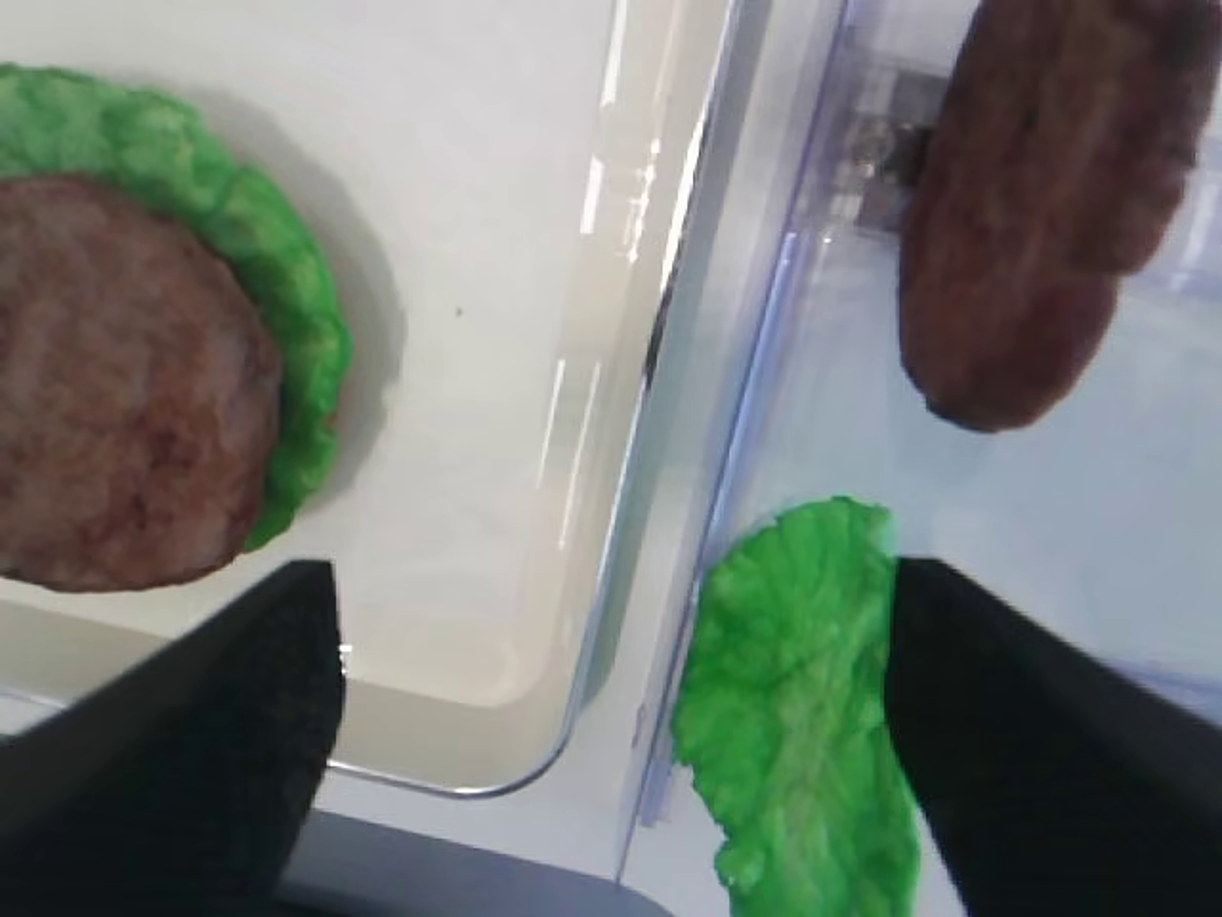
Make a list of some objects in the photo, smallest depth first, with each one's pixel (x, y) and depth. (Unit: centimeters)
brown meat patty: [1060, 157]; 12.6 cm
brown meat patty: [140, 384]; 19.2 cm
green lettuce leaf: [151, 146]; 20.2 cm
white tray: [495, 193]; 21.9 cm
green lettuce leaf: [779, 723]; 23.1 cm
clear plastic container: [1096, 520]; 23.3 cm

